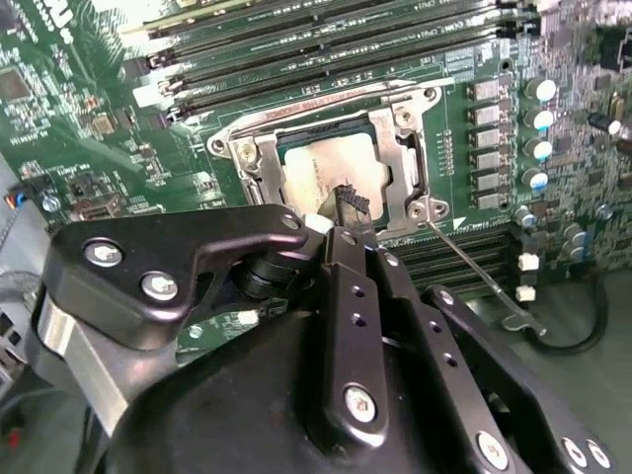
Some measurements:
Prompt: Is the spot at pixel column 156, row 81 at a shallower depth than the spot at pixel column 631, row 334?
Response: Yep.

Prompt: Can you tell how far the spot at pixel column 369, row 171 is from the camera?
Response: 173 mm.

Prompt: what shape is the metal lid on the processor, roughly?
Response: It's roughly square.

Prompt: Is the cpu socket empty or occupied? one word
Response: Occupied

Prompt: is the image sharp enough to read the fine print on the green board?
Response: No, the image is too soft and grainy to read most of the small print on the board.

